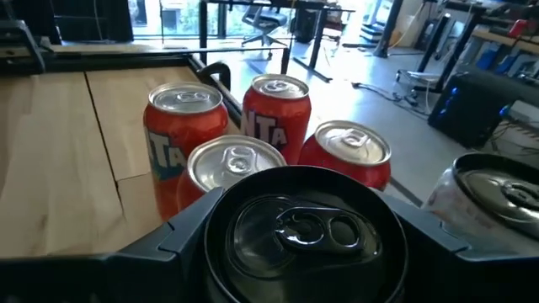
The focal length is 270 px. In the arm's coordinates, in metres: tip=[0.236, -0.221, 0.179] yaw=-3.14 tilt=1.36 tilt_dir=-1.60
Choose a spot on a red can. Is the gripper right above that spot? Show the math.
Red can: pixel (275, 114)
Spot straight below the gripper: (301, 198)
Error right in the image ≈ -0.006 m
Error up in the image ≈ 0.133 m
Image right, in the arm's axes = (cos(yaw), sin(yaw)) = (cos(-3.14), sin(-3.14)) = (-1.000, -0.002)
Image up, in the arm's axes = (-sin(yaw), cos(yaw)) = (0.002, -1.000)
Move = error right × image right + error up × image up = -0.006 × (-1.000, -0.002) + 0.133 × (0.002, -1.000) = (0.006, -0.133) m
New position = tip + move = (0.236, -0.221) + (0.006, -0.133) = (0.242, -0.354) m
Length of the move = √(0.006² + (-0.133)²) = 0.133 m
Lined up (within 0.02 m)? 0.133 ≥ 0.02, so no
